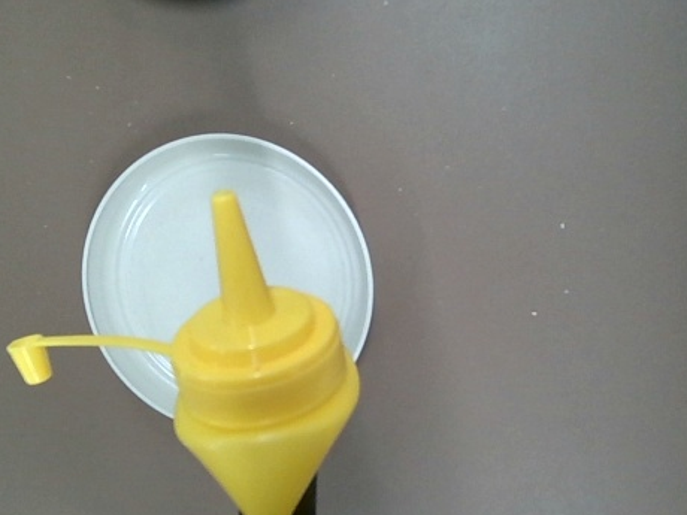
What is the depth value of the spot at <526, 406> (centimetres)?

~38.7 cm

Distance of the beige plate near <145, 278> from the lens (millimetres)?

~399 mm

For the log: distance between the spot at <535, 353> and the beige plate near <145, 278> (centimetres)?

~27.0 cm

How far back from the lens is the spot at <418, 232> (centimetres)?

~38.0 cm

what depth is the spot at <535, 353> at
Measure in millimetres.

~382 mm

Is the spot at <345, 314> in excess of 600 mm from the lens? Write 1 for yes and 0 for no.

0

